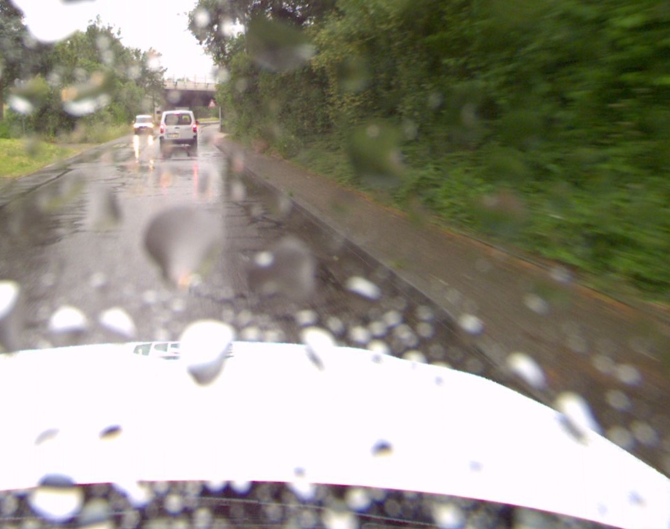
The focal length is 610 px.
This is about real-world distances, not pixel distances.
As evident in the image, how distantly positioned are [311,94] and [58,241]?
973 cm

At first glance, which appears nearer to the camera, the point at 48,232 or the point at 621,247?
the point at 621,247

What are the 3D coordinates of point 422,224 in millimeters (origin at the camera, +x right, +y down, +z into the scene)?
(991, -509, 7950)

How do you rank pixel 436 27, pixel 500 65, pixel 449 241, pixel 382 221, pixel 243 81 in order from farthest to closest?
pixel 243 81 → pixel 436 27 → pixel 382 221 → pixel 500 65 → pixel 449 241

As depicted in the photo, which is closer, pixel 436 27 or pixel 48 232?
pixel 48 232

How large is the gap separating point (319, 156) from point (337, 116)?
41.6 inches

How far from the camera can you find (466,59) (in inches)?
326

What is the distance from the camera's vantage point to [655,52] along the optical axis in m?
5.36

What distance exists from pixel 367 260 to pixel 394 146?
5498mm

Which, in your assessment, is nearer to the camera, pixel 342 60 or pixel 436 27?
pixel 436 27

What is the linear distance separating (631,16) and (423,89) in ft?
14.9

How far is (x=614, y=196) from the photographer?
540cm

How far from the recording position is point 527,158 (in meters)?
7.06

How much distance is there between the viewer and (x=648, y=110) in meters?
5.57

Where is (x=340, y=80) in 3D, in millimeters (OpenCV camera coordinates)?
(154, -3967, 13473)

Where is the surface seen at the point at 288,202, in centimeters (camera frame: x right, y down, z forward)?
(-80, -99, 1052)

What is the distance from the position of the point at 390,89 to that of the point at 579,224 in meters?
5.72

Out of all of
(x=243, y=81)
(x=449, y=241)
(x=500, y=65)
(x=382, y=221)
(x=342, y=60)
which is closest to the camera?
(x=449, y=241)

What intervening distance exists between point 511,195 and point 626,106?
1742 mm

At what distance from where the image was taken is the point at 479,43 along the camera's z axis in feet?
25.8

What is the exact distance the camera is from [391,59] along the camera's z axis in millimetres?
10143

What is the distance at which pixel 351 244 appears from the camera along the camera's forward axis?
7.12 metres

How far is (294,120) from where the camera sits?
17851mm
